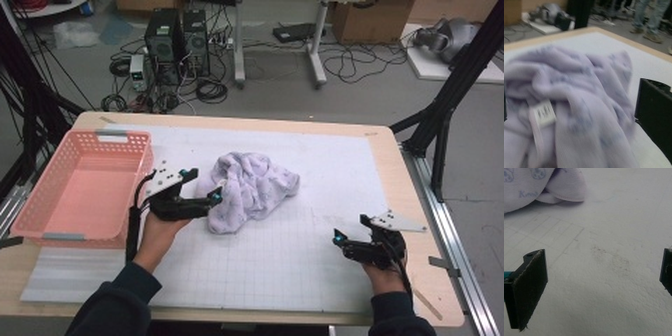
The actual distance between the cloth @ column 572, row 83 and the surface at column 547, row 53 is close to 0.048 meters.
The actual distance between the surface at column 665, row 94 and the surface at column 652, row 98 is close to 0.009 meters.
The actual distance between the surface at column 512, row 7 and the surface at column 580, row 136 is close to 2.427 meters.
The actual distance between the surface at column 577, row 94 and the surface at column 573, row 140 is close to 0.039 meters.
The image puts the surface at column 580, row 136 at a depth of 0.149 meters.
